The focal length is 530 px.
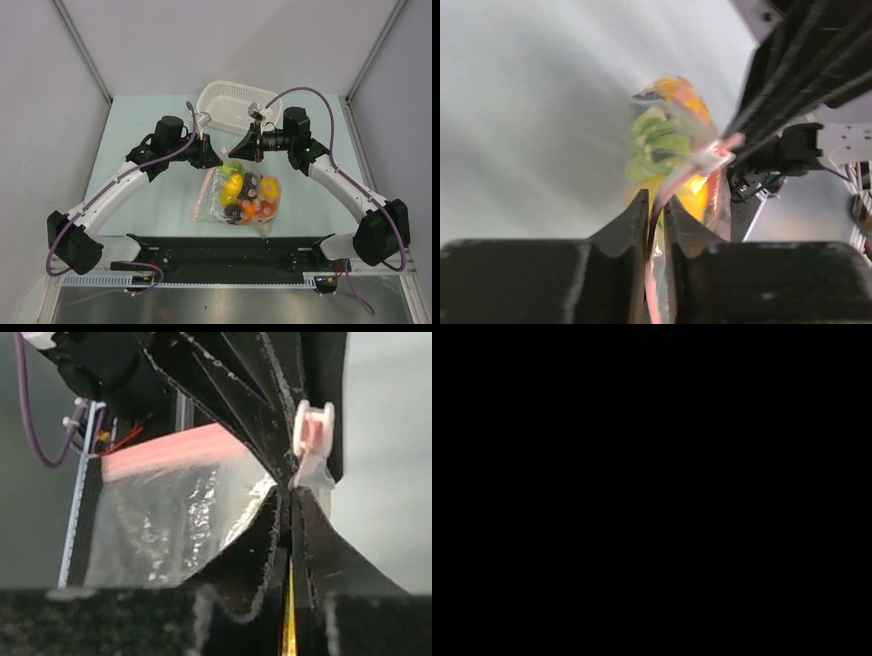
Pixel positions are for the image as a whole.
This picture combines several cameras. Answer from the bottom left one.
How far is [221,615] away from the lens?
0.134 ft

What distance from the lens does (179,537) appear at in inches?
20.20

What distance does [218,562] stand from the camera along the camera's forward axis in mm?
93

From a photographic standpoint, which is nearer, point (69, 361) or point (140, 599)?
point (140, 599)

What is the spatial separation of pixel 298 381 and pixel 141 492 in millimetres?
405

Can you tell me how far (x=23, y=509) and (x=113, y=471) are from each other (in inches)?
4.70

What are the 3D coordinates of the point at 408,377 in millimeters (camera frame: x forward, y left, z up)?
(473, -181, 110)

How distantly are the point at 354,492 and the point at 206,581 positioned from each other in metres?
0.389

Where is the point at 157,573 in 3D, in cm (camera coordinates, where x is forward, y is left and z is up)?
(50.9, 5.2, -7.2)

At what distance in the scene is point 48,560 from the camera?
0.586m

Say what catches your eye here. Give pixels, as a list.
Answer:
- pink slider [316, 433]

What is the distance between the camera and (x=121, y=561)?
1.767ft

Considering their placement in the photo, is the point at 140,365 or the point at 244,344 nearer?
the point at 244,344

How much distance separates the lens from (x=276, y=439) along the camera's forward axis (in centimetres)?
18.6

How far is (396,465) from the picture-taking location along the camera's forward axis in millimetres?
444

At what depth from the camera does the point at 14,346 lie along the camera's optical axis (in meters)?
0.807

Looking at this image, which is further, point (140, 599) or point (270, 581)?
point (270, 581)

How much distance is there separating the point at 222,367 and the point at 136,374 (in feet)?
1.244
